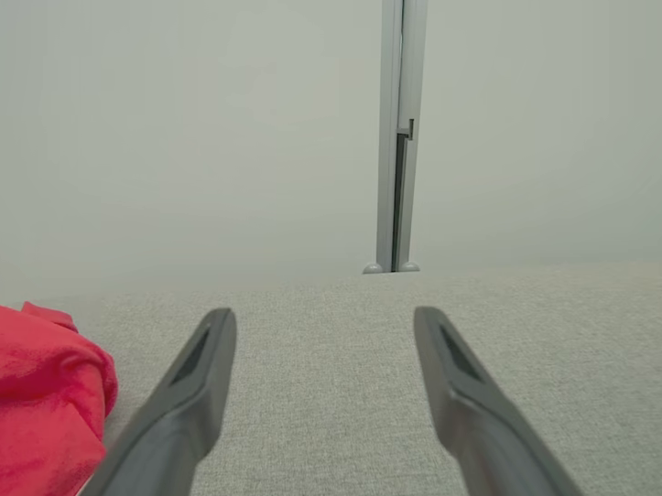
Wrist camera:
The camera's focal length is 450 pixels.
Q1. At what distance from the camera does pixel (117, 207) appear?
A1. Maybe 0.773 m.

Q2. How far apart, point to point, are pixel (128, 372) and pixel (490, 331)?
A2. Around 0.289 m, point to point.

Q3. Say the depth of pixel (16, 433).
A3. Depth: 0.215 m.

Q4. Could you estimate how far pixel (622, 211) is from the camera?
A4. The camera is 0.865 m from pixel (622, 211).

